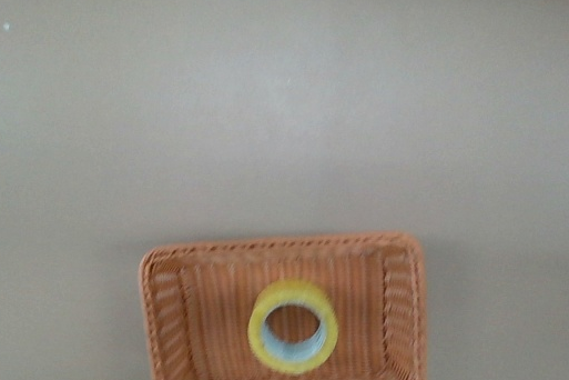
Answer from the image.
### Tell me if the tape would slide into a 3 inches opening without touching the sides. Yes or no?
No

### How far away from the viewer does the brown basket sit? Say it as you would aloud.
Twenty-three inches

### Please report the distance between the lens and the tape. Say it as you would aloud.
Twenty-two inches

